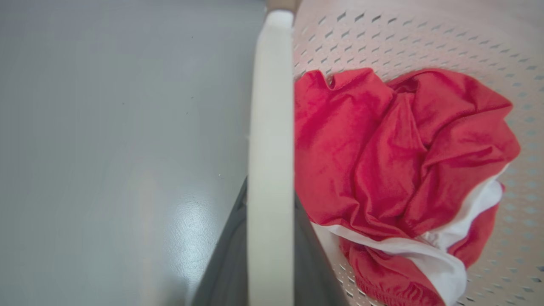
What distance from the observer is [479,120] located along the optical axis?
0.556ft

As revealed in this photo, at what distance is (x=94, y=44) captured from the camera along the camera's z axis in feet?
0.643

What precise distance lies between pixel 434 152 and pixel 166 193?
0.252 m

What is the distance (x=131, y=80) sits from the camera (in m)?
0.199

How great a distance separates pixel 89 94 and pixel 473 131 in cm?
35.2

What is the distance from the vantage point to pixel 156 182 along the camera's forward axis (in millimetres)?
206

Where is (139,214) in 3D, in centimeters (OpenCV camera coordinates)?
(-13.1, 6.8, 20.5)

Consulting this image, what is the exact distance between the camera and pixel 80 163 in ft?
0.652

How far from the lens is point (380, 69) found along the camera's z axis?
184mm

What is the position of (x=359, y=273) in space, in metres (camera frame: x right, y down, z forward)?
(0.075, 0.106, 0.171)

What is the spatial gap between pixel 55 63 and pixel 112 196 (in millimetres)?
145

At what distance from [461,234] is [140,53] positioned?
0.321m

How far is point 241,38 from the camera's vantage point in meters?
0.218

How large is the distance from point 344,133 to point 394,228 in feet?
0.303

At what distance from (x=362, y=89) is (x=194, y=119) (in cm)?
16.5

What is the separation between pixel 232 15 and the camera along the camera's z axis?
21.6cm

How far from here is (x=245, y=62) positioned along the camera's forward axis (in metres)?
0.220

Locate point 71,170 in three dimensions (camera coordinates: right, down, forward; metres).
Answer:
(-0.197, 0.023, 0.199)
